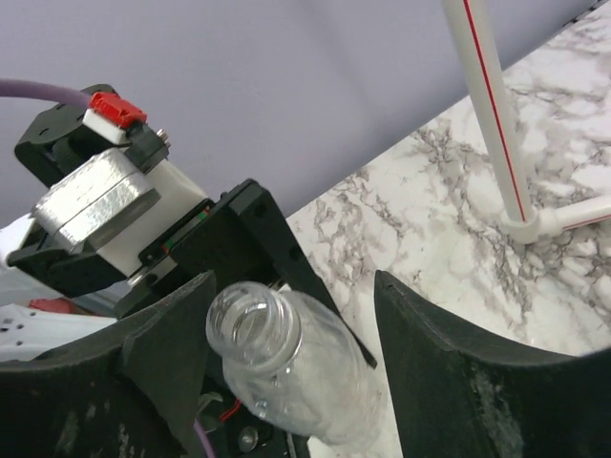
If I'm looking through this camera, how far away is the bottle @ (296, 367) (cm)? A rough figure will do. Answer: It's roughly 14 cm from the lens.
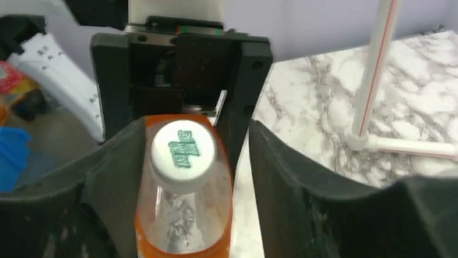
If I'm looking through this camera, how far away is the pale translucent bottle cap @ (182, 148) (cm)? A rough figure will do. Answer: It's roughly 15 cm from the lens.
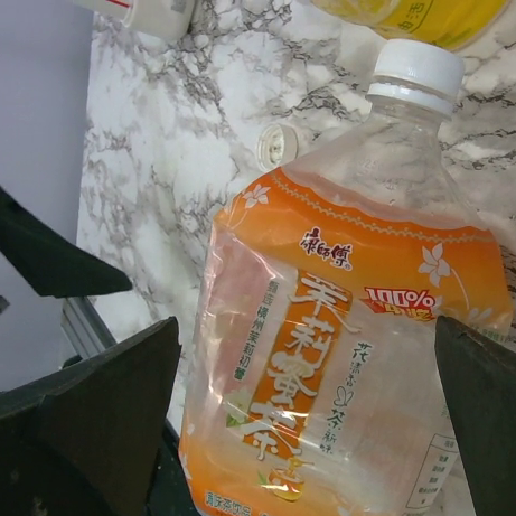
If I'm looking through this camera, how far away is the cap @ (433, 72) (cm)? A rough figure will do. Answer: It's roughly 14 cm from the lens.
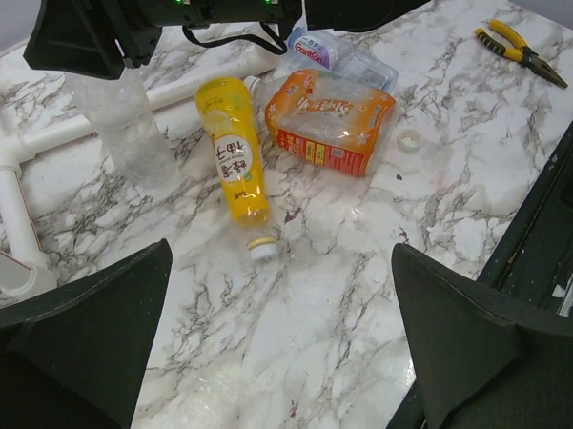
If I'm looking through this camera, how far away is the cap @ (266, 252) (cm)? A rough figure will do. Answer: It's roughly 42 cm from the lens.
